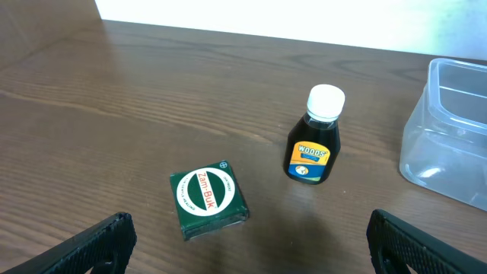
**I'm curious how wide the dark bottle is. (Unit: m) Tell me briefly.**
About 0.045 m.

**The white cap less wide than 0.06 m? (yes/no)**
Yes.

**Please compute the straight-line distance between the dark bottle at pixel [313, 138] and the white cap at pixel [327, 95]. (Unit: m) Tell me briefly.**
That's roughly 0.043 m.

